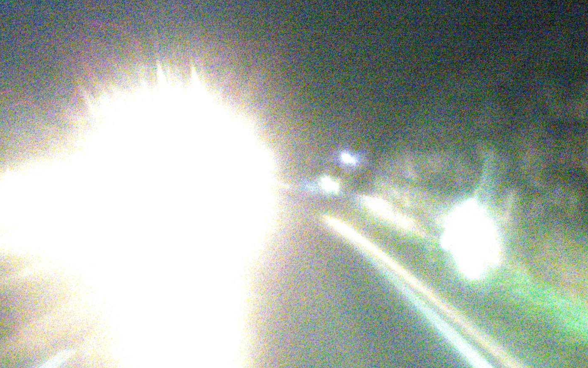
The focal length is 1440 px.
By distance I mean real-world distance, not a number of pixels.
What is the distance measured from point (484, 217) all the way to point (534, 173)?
2.84 ft

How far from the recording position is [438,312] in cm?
1578

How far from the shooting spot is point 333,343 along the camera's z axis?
12.9 metres

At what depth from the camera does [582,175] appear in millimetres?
14850

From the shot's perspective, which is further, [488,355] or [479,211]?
[479,211]

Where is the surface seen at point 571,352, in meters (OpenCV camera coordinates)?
(2.13, 1.28, 11.05)

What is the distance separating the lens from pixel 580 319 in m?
12.7

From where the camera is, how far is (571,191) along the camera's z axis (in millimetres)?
15249

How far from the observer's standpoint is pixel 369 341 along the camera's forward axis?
13287 millimetres

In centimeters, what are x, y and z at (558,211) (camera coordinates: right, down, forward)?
(292, 31, 1586)

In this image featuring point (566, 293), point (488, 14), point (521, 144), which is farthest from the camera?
point (488, 14)

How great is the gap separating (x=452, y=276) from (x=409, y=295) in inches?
44.7

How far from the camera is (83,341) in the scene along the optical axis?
497 inches

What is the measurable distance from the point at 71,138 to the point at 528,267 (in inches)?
1357

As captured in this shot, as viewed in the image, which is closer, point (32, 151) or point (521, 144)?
point (521, 144)

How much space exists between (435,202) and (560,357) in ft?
22.6

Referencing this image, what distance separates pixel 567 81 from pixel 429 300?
3.13m

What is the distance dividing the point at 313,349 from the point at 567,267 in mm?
3661

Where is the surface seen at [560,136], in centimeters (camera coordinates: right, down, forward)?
(302, -53, 1629)

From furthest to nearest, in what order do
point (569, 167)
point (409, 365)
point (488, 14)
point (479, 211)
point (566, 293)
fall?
point (488, 14), point (479, 211), point (569, 167), point (566, 293), point (409, 365)

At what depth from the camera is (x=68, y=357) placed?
11.7 metres

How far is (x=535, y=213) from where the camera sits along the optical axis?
1734cm

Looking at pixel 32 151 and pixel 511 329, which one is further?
pixel 32 151
